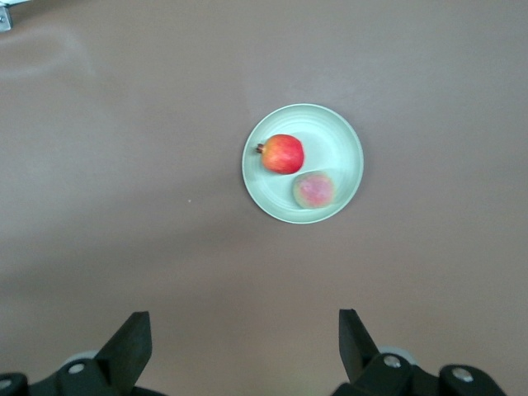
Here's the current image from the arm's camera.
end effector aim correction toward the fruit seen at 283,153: right 0.05 meters, up 0.09 meters
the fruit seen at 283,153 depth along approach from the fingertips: 0.41 meters
